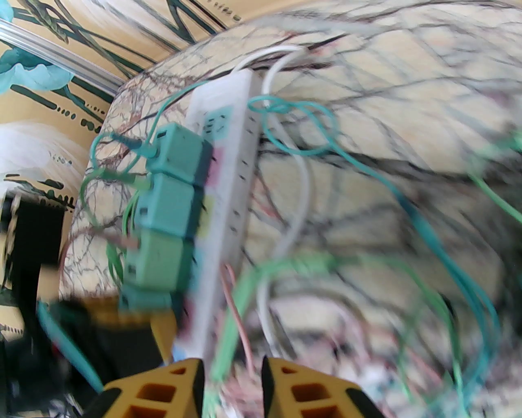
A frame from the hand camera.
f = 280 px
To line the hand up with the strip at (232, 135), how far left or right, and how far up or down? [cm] 0.5 centimetres to the left; 4.0 centimetres up
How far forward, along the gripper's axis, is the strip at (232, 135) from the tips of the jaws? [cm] 16.5 centimetres
